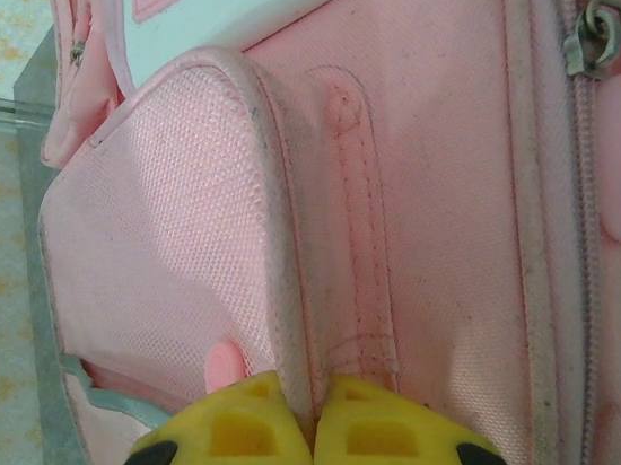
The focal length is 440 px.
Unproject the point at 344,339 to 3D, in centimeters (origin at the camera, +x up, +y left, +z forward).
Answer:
(-2.3, -0.7, 9.4)

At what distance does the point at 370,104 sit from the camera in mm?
103

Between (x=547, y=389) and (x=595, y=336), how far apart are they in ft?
0.043

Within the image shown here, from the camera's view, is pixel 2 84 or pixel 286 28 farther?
pixel 2 84

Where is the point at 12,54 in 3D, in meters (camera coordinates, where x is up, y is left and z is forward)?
(0.228, 0.381, 0.561)

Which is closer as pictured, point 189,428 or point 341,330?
point 189,428

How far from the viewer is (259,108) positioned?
0.083 m

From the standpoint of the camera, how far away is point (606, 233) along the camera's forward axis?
7.7 cm

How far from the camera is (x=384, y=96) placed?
0.331 feet

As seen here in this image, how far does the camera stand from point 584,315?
7.9 cm

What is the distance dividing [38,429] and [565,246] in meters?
0.755

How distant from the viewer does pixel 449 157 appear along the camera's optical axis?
0.300ft

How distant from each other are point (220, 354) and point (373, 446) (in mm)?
43

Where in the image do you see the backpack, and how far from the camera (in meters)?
[425, 186], 0.096 meters

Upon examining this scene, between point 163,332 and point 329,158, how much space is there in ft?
0.236

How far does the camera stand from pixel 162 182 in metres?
0.113

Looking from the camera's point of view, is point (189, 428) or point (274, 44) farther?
point (274, 44)

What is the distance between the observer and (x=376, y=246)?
10.2cm
